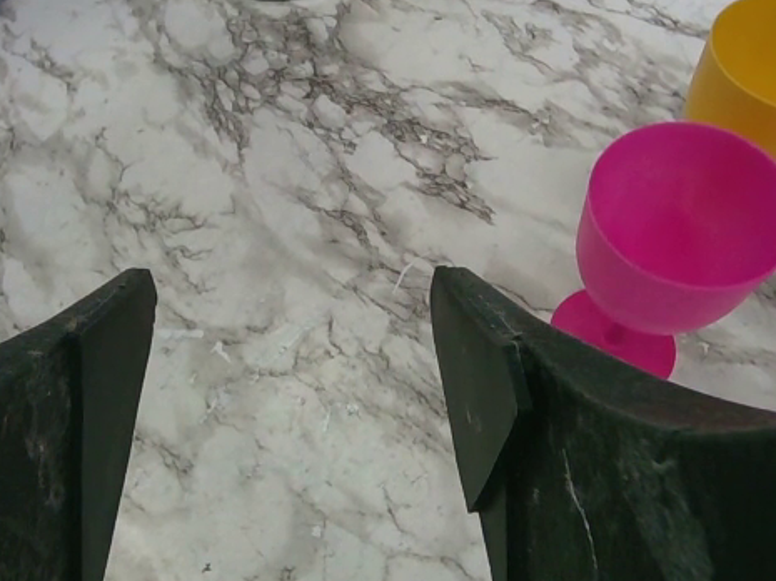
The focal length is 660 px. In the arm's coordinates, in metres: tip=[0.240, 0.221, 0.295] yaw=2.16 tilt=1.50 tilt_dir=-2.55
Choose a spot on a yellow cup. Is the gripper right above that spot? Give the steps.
Yellow cup: at (773, 79)
Going straight down, the gripper lands at: (375, 509)
Offset right in the image ≈ 0.233 m
Offset up in the image ≈ 0.175 m
Image right, in the arm's axes = (cos(yaw), sin(yaw)) = (cos(2.16), sin(2.16)) = (-0.556, 0.831)
Image up, in the arm's axes = (-sin(yaw), cos(yaw)) = (-0.831, -0.556)
Move = offset right × image right + offset up × image up = 0.233 × (-0.556, 0.831) + 0.175 × (-0.831, -0.556) = (-0.275, 0.096) m
Goal = tip + move = (0.240, 0.221) + (-0.275, 0.096) = (-0.035, 0.317) m
Length of the move = √((-0.275)² + 0.096²) = 0.291 m
Lined up (within 0.02 m)? 0.291 ≥ 0.02, so no
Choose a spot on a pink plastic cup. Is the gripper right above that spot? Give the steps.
Pink plastic cup: at (691, 212)
Going straight down, the gripper lands at: (375, 509)
Offset right in the image ≈ 0.172 m
Offset up in the image ≈ 0.106 m
Image right, in the arm's axes = (cos(yaw), sin(yaw)) = (cos(2.16), sin(2.16)) = (-0.556, 0.831)
Image up, in the arm's axes = (-sin(yaw), cos(yaw)) = (-0.831, -0.556)
Move = offset right × image right + offset up × image up = 0.172 × (-0.556, 0.831) + 0.106 × (-0.831, -0.556) = (-0.184, 0.084) m
Goal = tip + move = (0.240, 0.221) + (-0.184, 0.084) = (0.056, 0.305) m
Length of the move = √((-0.184)² + 0.084²) = 0.202 m
Lined up (within 0.02 m)? 0.202 ≥ 0.02, so no
